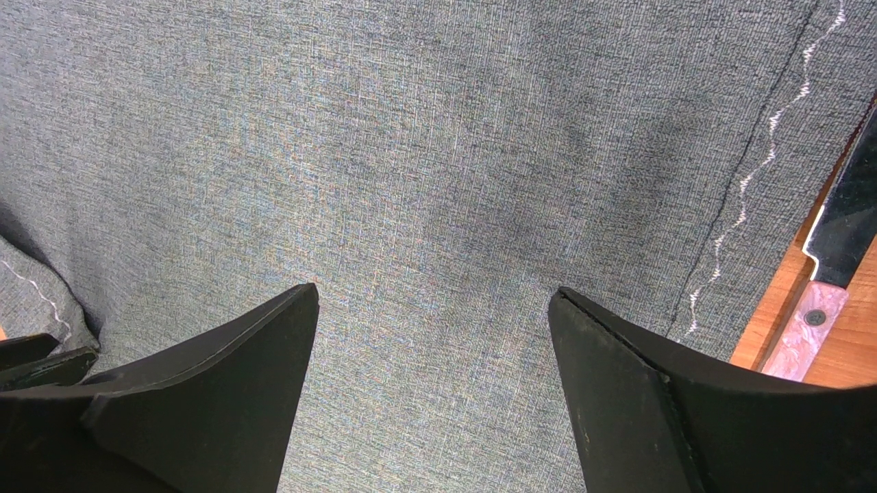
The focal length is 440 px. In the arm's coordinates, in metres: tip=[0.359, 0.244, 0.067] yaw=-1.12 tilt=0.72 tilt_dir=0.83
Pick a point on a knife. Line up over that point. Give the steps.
Knife: pixel (845, 224)
Going straight down, the gripper lands at: (466, 260)
Offset right in the image ≈ 0.132 m
Offset up in the image ≈ 0.022 m
Image right, in the arm's axes = (cos(yaw), sin(yaw)) = (cos(-1.12), sin(-1.12)) = (0.436, -0.900)
Image up, in the arm's axes = (-sin(yaw), cos(yaw)) = (0.900, 0.436)
Move = offset right × image right + offset up × image up = 0.132 × (0.436, -0.900) + 0.022 × (0.900, 0.436) = (0.077, -0.109) m
Goal = tip + move = (0.359, 0.244) + (0.077, -0.109) = (0.436, 0.135) m
Distance to move = √(0.077² + (-0.109)²) = 0.133 m
Lined up to begin with (within 0.02 m)? 0.133 ≥ 0.02, so no
